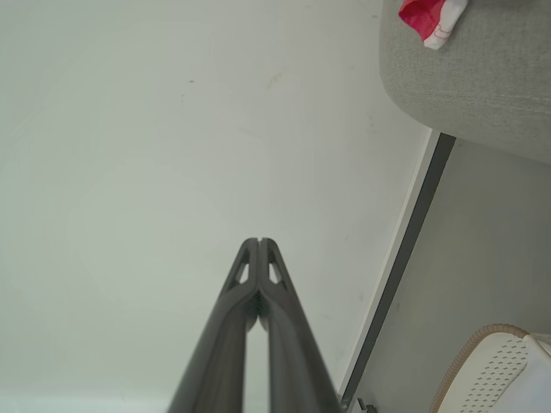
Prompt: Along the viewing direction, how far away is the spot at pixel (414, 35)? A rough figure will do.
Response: Around 27 centimetres.

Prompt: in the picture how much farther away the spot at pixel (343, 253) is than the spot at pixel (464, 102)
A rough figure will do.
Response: Around 50 centimetres.

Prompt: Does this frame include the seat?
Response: Yes.

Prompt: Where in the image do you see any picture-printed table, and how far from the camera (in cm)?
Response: The camera can't see the picture-printed table from here.

